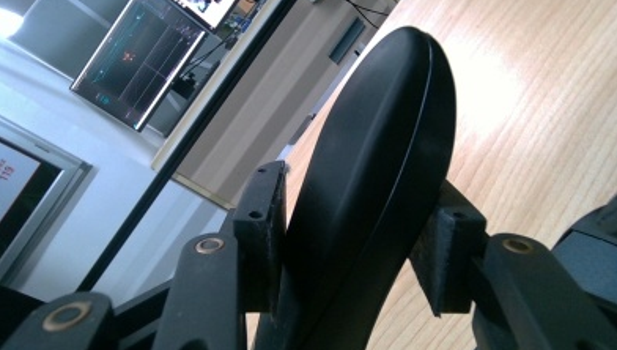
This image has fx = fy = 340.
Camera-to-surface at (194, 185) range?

1.45m

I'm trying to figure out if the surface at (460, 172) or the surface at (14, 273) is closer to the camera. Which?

the surface at (460, 172)

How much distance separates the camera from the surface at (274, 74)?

1.47m

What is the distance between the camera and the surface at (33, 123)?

1.20m

